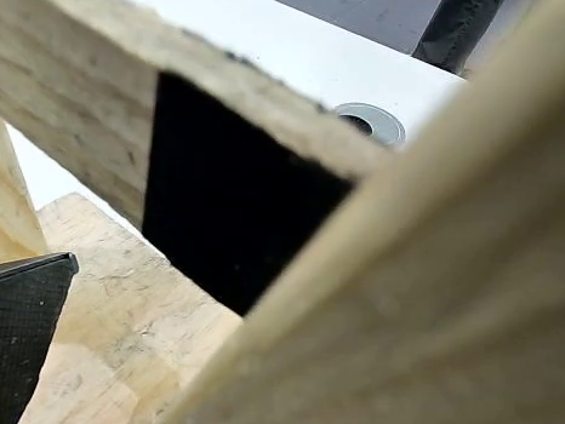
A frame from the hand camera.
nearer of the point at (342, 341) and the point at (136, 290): The point at (342, 341)
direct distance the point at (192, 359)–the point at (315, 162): 12.9 cm
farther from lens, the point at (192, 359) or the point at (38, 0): The point at (192, 359)
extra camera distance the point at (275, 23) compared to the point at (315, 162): 36.4 cm
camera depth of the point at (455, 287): 3.2 cm
